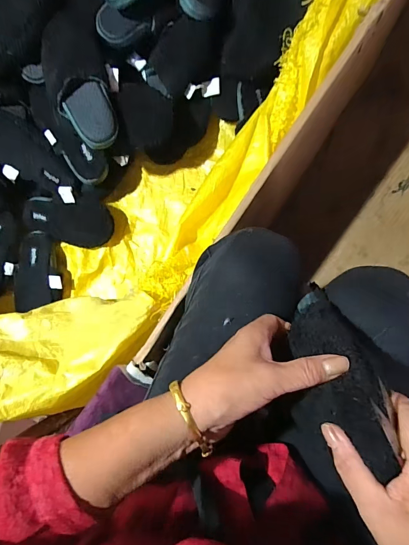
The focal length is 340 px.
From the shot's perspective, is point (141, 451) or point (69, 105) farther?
point (69, 105)

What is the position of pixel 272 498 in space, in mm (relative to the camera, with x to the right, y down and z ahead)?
(63, 209, 298)

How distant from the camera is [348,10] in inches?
19.96

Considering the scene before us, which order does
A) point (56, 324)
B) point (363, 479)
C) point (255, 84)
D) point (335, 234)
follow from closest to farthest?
point (363, 479) < point (56, 324) < point (255, 84) < point (335, 234)

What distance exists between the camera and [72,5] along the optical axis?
641 mm

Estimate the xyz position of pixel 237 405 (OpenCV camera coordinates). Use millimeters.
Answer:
(22, 92, 227)

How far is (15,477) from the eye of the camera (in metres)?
0.218

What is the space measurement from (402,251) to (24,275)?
32.07 inches

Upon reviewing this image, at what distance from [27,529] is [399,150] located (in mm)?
840

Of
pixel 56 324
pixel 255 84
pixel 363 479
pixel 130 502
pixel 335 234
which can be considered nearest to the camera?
pixel 363 479

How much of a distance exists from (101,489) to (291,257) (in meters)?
0.249

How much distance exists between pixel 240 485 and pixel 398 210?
24.79 inches

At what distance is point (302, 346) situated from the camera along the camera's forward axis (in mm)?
278

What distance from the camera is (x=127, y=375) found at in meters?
0.467

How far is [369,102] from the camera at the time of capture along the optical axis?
69.5 cm

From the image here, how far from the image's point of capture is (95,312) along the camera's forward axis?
564 millimetres

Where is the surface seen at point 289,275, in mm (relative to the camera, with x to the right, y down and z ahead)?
(81, 3, 328)

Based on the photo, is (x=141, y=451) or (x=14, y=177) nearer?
(x=141, y=451)

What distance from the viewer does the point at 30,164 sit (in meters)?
0.701

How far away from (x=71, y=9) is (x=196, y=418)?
2.431 feet

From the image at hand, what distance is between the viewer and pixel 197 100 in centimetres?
69.8

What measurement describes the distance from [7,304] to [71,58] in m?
0.532
